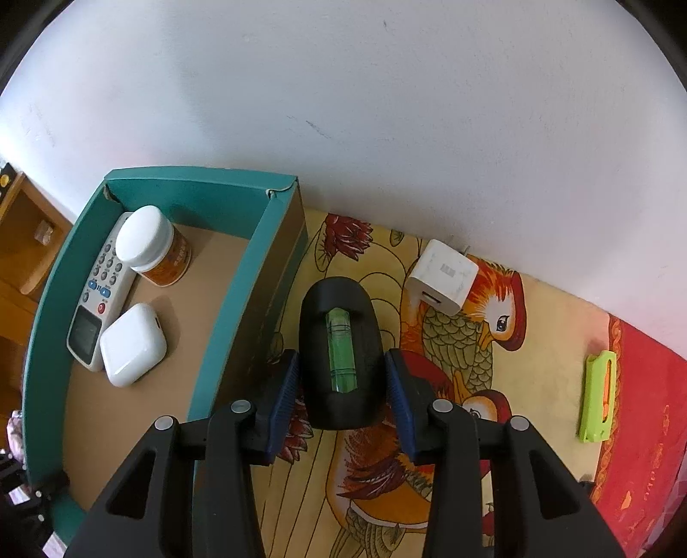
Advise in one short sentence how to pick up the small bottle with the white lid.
Grip it gently around its sides and lift it straight up out of the box.
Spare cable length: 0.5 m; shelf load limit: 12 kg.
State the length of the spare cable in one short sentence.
The spare cable is 0.5 m long.
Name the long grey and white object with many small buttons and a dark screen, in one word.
Remote
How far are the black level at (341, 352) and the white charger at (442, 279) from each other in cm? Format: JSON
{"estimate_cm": 7.1}
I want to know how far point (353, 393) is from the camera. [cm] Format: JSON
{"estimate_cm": 9.9}
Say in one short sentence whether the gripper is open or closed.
The gripper is partly open, with its fingers on either side of a black object.
